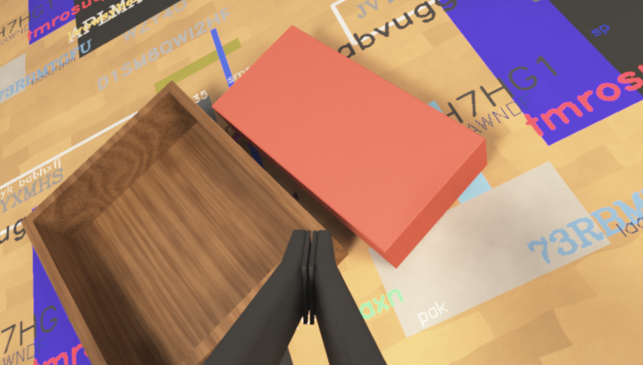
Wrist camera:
Estimate the depth separation of the tray at (x=163, y=239) relative to the box at (x=354, y=141). Reply in plain English. 5.7 centimeters more distance.
how far the box at (x=354, y=141) from point (x=578, y=245)
Reply in plain English. The distance is about 14.2 centimeters.
the camera and point (x=628, y=91) less than 23 centimeters apart? no
Identify the one closer to the camera: point (x=457, y=277) or point (x=614, y=336). Reply in plain English. Point (x=614, y=336) is nearer the lens.
Which is farther out, point (x=368, y=62) or point (x=390, y=132)? Reply in plain English. Point (x=368, y=62) is farther.
